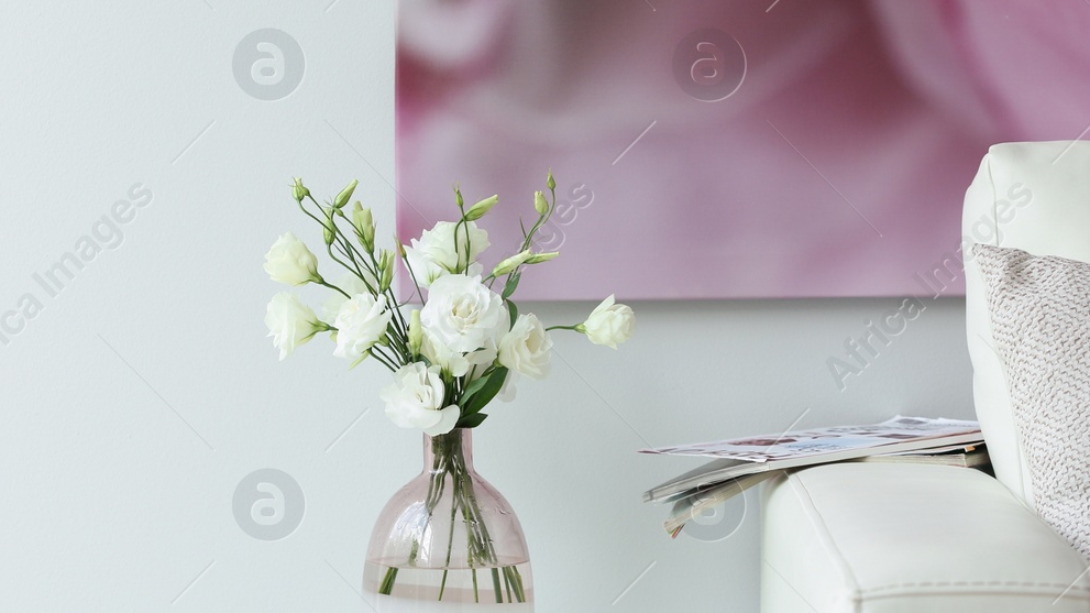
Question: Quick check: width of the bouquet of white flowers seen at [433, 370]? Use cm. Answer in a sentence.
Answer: From the image, the width of the bouquet of white flowers seen at [433, 370] is estimated at 30 cm.

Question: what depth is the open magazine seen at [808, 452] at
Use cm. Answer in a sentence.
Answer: Seen from the camera, the open magazine seen at [808, 452] lies at a depth of 156 cm.

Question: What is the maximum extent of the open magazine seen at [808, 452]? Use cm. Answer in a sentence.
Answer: The span of the open magazine seen at [808, 452] along its longest direction is 31 cm.

